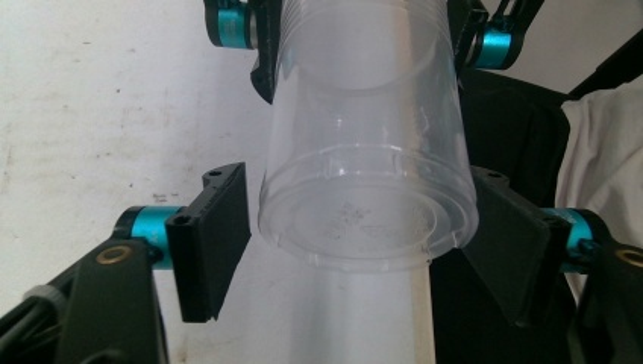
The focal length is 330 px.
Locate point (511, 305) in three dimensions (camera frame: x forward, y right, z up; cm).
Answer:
(8.3, 4.8, -3.1)

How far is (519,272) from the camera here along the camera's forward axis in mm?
79

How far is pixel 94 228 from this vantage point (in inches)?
8.17

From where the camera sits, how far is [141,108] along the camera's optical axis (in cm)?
22.6

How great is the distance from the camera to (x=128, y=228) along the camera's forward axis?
0.08 metres

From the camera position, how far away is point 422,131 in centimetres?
7.9

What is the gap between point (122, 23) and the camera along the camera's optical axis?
0.24 meters

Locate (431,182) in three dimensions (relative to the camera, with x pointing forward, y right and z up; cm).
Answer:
(7.6, 2.5, 0.0)

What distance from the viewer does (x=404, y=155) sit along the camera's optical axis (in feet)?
0.25

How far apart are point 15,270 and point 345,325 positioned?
0.20m

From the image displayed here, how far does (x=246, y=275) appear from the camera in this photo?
0.680 ft

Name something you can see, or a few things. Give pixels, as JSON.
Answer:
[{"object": "clear plastic cup", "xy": [364, 190]}]

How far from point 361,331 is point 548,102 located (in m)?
0.39

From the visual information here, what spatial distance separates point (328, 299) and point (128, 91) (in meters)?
0.20

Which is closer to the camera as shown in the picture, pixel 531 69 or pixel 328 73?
pixel 328 73

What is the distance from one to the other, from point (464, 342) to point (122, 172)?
346 millimetres

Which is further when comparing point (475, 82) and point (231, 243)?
point (475, 82)

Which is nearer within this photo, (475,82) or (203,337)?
(203,337)
